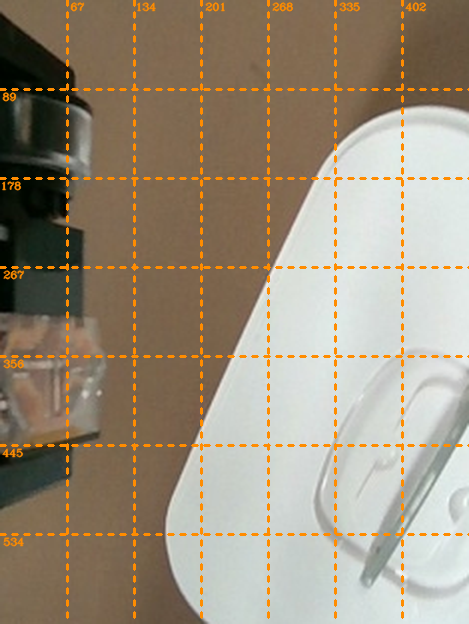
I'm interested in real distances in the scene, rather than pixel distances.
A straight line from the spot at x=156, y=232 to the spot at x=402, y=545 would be 12.6 inches long.
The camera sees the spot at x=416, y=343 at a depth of 14.4 inches.
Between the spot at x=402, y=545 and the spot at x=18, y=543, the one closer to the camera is the spot at x=402, y=545.
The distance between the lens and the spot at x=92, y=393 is 6.0 inches.
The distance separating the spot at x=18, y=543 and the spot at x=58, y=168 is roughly 26.6 inches.
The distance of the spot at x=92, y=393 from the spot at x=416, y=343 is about 9.5 inches.
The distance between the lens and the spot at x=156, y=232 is 23.9 inches.
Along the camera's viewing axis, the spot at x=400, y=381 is 14.7 inches out.
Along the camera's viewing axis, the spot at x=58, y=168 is 5.5 inches out.
